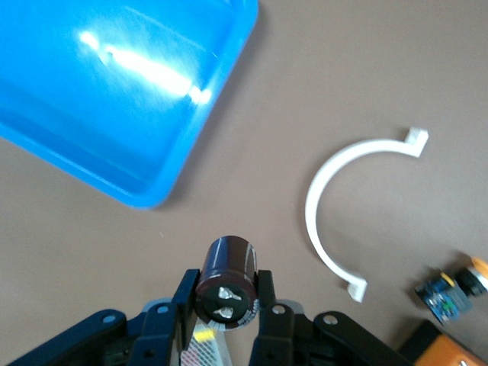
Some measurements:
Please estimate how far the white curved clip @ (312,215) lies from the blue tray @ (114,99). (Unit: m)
0.259 m

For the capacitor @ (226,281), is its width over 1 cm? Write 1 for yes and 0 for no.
1

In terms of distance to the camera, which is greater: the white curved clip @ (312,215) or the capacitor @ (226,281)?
the white curved clip

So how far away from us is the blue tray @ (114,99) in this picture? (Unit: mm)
336 mm

